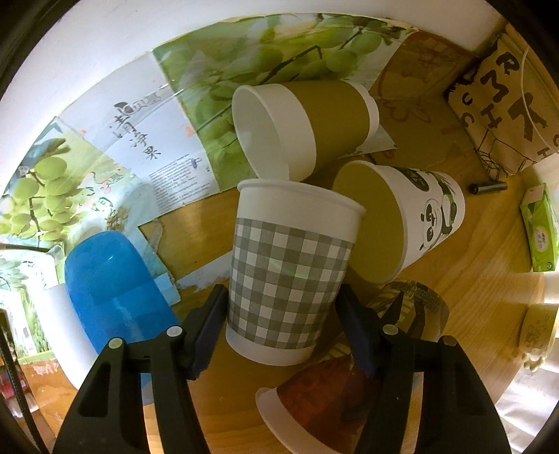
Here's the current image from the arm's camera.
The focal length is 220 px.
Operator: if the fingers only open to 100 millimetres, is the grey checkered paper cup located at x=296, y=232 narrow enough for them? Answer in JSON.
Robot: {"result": true}
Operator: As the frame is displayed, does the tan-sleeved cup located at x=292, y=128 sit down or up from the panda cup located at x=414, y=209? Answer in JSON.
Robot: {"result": "up"}
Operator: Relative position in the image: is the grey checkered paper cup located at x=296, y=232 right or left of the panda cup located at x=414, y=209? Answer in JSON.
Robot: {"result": "left"}
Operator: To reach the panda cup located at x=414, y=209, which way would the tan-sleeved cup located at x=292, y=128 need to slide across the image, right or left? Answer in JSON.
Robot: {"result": "right"}
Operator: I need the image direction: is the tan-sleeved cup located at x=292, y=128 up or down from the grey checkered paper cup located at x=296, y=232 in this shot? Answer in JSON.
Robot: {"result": "up"}
